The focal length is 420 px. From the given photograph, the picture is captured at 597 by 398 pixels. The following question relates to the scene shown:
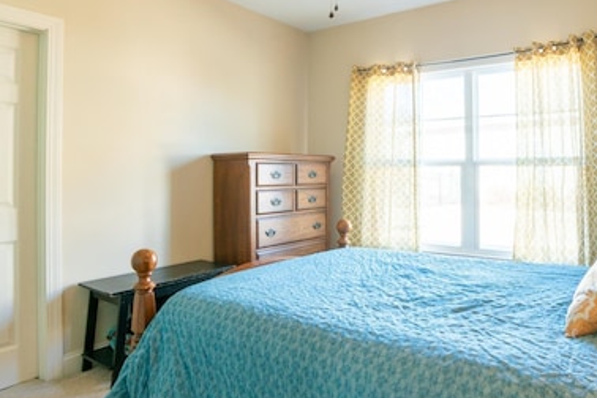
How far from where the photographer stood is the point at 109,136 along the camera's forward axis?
121 inches

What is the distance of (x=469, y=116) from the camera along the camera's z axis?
346 cm

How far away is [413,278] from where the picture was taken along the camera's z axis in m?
2.08

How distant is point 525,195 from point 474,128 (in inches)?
29.3

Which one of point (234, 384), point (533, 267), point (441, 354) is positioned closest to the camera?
point (441, 354)

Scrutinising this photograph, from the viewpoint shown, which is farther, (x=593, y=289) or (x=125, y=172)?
(x=125, y=172)

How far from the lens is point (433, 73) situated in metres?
3.61

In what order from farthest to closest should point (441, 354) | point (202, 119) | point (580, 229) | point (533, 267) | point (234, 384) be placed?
point (202, 119) > point (580, 229) > point (533, 267) > point (234, 384) > point (441, 354)

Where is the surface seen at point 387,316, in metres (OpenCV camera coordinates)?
(0.33, 0.42, 1.52)

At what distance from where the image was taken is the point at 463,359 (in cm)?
115

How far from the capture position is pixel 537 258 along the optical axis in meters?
2.99

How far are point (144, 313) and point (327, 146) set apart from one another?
272 centimetres

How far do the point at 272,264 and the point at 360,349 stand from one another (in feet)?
3.94

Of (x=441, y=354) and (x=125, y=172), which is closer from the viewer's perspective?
(x=441, y=354)

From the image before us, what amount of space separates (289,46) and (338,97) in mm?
737

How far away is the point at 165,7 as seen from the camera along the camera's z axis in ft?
10.8

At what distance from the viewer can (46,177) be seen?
2.83 metres

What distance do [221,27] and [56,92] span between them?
4.79ft

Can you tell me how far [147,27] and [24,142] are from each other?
113cm

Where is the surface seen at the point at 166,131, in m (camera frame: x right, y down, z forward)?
(-0.98, -0.53, 3.38)

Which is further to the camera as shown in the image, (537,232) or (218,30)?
(218,30)

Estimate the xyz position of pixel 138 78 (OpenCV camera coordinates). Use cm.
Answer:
(-113, -89, 319)

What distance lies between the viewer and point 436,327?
4.53 ft
